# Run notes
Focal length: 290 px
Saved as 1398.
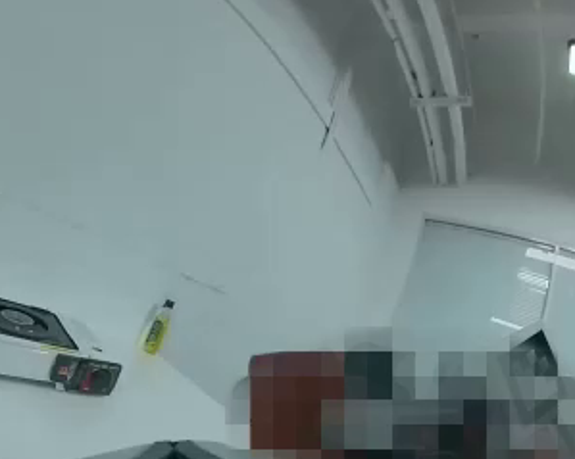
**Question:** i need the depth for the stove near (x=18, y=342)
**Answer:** 288 millimetres

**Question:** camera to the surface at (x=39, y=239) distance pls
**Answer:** 605 millimetres

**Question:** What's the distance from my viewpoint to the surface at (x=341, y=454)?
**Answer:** 178 millimetres

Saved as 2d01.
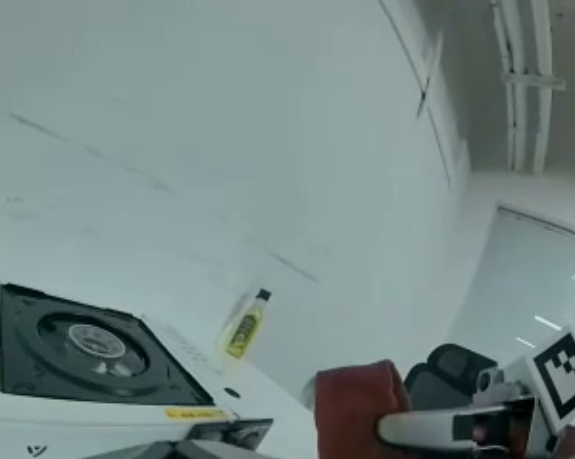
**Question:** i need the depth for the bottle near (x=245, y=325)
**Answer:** 783 millimetres

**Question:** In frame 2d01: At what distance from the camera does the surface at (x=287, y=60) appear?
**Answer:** 783 millimetres

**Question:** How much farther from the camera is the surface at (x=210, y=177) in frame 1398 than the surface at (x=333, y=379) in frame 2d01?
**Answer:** 857 millimetres

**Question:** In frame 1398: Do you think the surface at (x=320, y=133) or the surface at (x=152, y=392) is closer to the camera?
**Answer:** the surface at (x=152, y=392)

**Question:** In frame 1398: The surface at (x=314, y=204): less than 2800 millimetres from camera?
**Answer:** yes

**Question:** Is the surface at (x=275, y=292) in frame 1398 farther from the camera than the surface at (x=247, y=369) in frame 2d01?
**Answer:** yes

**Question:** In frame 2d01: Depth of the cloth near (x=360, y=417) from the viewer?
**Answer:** 220 millimetres

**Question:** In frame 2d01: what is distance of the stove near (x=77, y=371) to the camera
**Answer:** 174 millimetres

